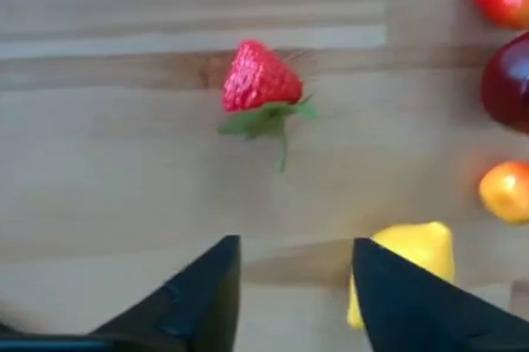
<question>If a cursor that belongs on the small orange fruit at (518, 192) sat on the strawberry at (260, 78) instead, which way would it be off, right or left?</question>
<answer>Left.</answer>
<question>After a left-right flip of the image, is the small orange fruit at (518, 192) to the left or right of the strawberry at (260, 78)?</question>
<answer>Left.</answer>
